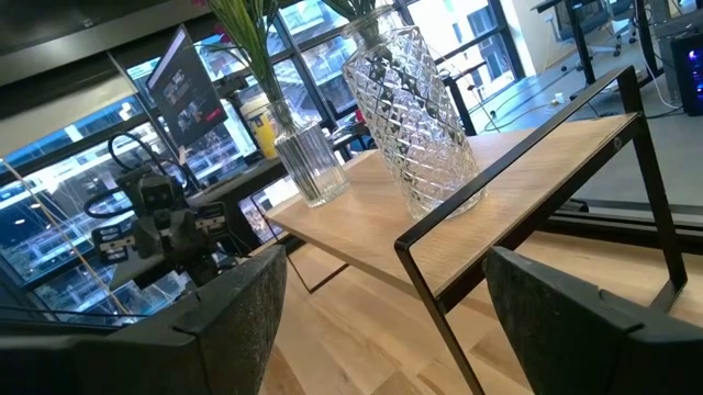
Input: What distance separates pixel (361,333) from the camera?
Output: approx. 418 mm
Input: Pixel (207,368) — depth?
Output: approx. 60 mm
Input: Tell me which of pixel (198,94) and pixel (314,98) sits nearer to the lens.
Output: pixel (198,94)
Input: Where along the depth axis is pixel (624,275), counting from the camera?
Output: approx. 319 mm
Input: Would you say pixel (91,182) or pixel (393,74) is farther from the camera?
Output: pixel (91,182)
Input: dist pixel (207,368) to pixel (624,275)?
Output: approx. 375 mm
